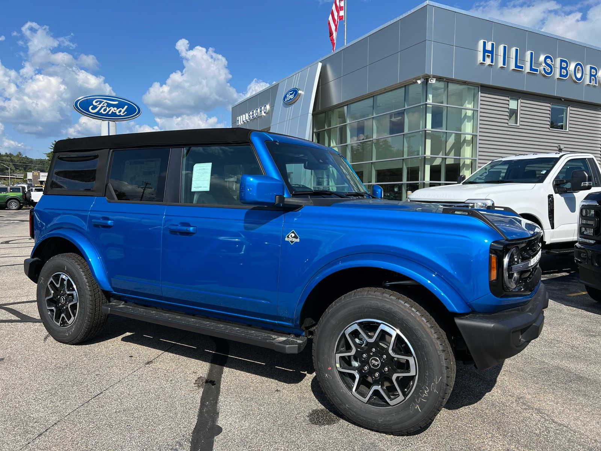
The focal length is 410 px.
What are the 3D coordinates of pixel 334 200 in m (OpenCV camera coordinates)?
(0.26, -0.19, 3.06)

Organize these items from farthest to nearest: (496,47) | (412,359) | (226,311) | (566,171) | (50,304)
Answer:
(496,47) > (566,171) > (50,304) > (226,311) > (412,359)

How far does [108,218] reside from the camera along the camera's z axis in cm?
378

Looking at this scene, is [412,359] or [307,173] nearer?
[412,359]

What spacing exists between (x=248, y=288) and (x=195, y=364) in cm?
111

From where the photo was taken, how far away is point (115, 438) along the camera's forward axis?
251 cm

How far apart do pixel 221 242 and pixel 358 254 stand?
42.9 inches

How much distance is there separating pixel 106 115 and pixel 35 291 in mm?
12452

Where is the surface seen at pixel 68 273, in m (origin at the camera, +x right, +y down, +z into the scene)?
(-2.24, 0.46, 3.96)

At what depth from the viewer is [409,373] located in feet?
8.12

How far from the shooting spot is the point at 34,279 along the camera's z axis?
4.46m

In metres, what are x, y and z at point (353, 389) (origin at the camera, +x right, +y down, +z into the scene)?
(0.34, 1.06, 2.66)

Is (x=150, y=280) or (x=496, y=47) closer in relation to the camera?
(x=150, y=280)

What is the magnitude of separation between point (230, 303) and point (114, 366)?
131cm

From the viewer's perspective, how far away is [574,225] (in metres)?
7.32

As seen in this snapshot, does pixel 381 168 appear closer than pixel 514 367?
No

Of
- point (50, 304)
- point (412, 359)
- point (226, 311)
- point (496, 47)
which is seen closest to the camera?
point (412, 359)

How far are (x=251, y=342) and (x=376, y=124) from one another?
1547 cm

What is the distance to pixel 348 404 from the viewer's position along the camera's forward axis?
2.65 m

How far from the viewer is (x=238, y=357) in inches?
149

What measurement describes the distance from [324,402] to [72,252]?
9.83 feet

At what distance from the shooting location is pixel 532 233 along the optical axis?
106 inches

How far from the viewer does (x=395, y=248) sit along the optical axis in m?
2.53
